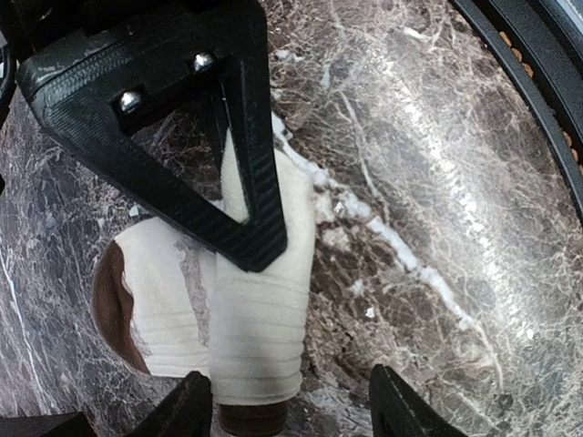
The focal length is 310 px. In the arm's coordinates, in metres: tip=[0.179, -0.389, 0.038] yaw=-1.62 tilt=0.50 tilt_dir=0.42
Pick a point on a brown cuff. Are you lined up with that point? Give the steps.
Brown cuff: pixel (264, 421)
Going straight down, the gripper lands at: (293, 381)
Gap right in the picture ~ -0.010 m
Gap up in the picture ~ -0.016 m
Picture right, in the arm's axes = (cos(yaw), sin(yaw)) = (cos(-1.62), sin(-1.62)) = (-0.049, -0.999)
Picture up, in the arm's axes = (-sin(yaw), cos(yaw)) = (0.999, -0.049)
Move = gap right * picture right + gap up * picture up = -0.010 * (-0.049, -0.999) + (-0.016) * (0.999, -0.049) = (-0.015, 0.011) m
Goal = tip + move = (0.179, -0.389) + (-0.015, 0.011) = (0.164, -0.378) m
Length of the move = sqrt((-0.015)**2 + 0.011**2) = 0.019 m
Lined up (within 0.02 m)? 0.019 < 0.02, so yes
